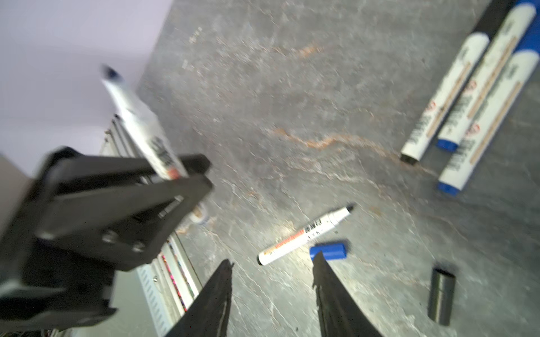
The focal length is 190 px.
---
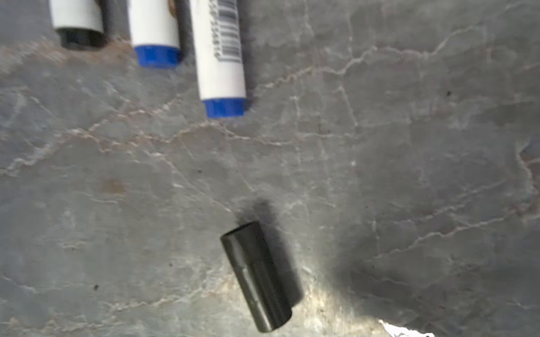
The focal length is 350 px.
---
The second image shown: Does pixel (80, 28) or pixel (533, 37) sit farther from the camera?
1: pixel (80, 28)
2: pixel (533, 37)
1
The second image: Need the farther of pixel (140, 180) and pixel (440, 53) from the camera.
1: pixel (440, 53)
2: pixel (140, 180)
2
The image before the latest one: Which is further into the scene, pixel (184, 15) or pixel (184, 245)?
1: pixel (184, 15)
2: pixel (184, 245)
1
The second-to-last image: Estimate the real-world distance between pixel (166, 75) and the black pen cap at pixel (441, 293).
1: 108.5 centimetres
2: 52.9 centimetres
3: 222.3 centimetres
2
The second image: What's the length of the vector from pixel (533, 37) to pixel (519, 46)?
0.4 centimetres
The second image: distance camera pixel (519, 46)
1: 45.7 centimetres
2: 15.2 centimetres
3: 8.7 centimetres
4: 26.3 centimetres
3
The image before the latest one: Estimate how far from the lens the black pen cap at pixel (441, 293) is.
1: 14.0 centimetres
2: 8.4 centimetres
1
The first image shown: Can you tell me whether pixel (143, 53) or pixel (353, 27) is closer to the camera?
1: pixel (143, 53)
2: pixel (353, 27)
2
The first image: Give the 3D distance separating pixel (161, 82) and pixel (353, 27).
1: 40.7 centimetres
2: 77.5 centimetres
1
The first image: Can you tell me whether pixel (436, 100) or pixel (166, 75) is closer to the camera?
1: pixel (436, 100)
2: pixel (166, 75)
1
